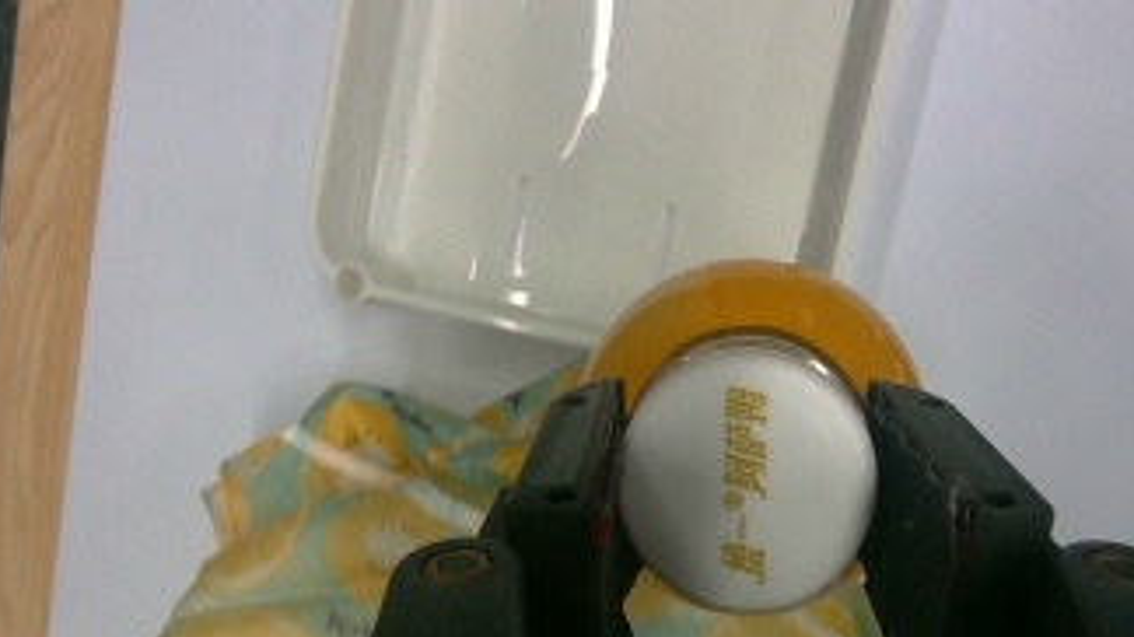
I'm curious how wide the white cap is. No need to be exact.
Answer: approx. 3 cm
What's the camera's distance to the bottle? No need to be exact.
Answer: approx. 9 cm
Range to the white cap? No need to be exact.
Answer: approx. 9 cm
